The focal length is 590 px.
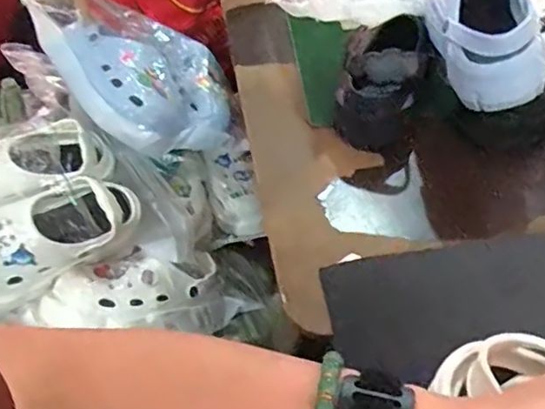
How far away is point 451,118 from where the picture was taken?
709mm

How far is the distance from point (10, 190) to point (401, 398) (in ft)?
2.068

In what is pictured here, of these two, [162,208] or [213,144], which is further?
[213,144]

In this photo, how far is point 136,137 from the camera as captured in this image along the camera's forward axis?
0.761 metres

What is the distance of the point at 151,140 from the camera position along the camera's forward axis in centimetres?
77.6

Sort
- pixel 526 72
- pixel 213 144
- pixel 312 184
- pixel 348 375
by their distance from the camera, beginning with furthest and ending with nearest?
pixel 213 144
pixel 312 184
pixel 526 72
pixel 348 375

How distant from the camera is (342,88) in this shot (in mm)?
713

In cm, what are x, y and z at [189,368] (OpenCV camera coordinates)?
(-4.4, 8.8, 31.4)

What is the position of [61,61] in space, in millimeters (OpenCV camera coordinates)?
(-319, -216, 879)

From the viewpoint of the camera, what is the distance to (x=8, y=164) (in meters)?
0.757

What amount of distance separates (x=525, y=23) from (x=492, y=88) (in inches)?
2.77

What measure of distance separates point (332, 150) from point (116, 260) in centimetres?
32.9

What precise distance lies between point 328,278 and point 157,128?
367 millimetres

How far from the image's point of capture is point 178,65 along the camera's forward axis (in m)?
0.870

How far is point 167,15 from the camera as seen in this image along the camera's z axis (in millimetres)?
1239

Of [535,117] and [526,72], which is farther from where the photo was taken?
[535,117]

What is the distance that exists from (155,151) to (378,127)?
1.010 ft

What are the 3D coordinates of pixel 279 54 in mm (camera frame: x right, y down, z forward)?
(11, -235, 920)

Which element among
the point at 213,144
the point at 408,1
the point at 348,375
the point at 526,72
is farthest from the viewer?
the point at 213,144

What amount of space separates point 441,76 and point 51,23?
55.7 centimetres

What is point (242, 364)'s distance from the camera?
0.309 meters

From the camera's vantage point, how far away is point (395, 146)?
727 millimetres
